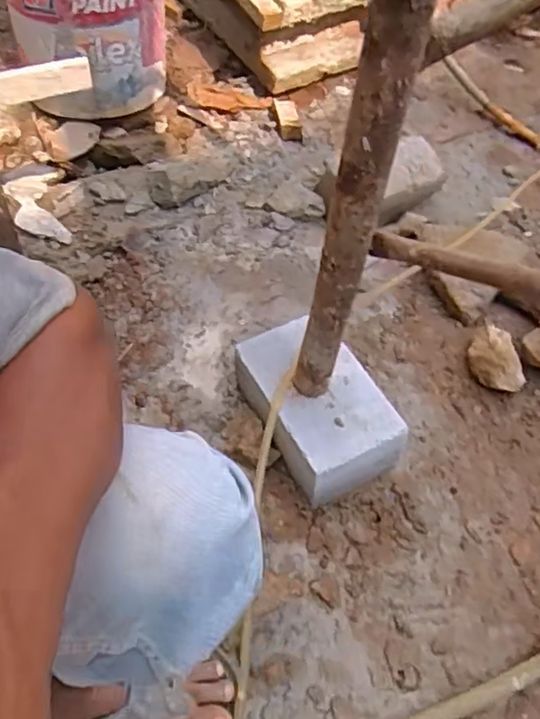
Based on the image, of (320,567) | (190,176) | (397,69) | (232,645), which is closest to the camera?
(397,69)

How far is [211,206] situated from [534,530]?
67.0cm

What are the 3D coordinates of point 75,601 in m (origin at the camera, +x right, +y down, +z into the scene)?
(-0.100, 0.122, 0.329)

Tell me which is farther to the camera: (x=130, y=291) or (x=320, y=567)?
(x=130, y=291)

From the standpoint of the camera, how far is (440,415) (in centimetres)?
86.5

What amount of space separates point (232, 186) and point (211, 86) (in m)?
0.29

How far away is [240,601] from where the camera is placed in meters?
0.37

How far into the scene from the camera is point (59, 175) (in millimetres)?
1043

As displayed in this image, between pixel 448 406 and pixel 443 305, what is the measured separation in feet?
0.54

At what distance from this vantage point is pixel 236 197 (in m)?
1.07

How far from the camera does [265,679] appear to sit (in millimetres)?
682

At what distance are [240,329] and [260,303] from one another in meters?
0.06

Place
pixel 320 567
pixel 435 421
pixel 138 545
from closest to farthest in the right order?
pixel 138 545 < pixel 320 567 < pixel 435 421

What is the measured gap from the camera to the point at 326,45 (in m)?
1.20

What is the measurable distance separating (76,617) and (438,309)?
0.74m

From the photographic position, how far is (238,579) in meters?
0.37

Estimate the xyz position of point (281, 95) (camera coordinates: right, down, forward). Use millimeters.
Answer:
(23, -524, 1195)

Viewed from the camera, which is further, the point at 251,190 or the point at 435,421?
the point at 251,190

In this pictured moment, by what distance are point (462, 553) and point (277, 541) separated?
0.704 feet

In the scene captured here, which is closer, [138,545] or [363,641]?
[138,545]

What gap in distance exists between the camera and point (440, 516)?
79.6 centimetres

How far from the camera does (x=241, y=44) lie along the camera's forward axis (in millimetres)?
1225

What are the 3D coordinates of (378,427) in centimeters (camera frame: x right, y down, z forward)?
(12.1, 7.4, 73.8)
